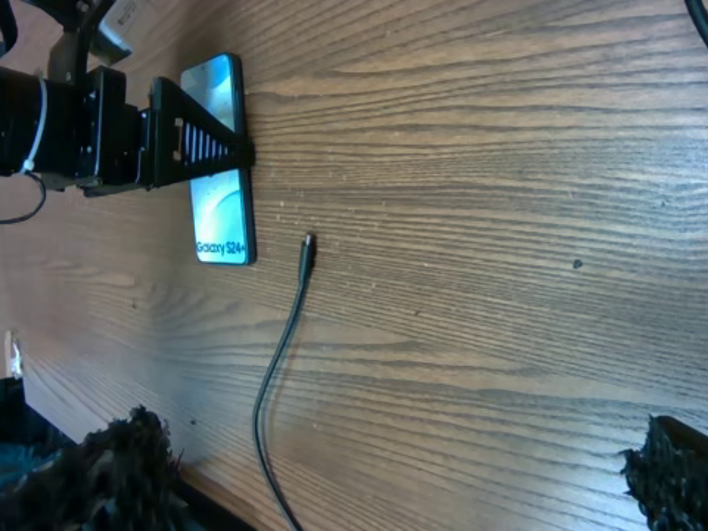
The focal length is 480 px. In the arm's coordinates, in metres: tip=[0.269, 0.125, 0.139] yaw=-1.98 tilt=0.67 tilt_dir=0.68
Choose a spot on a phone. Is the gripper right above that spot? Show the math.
Phone: at (213, 81)
Where the gripper would land: (606, 302)
Error right in the picture ≈ -0.295 m
Error up in the picture ≈ 0.135 m
Picture right, in the arm's axes = (cos(yaw), sin(yaw)) = (cos(-1.98), sin(-1.98)) = (-0.398, -0.917)
Picture up, in the arm's axes = (-sin(yaw), cos(yaw)) = (0.917, -0.398)
Move = error right × picture right + error up × picture up = -0.295 × (-0.398, -0.917) + 0.135 × (0.917, -0.398) = (0.241, 0.217) m
Goal = tip + move = (0.269, 0.125) + (0.241, 0.217) = (0.510, 0.342) m
Length of the move = √(0.241² + 0.217²) = 0.324 m
Lined up (within 0.02 m)? 0.324 ≥ 0.02, so no
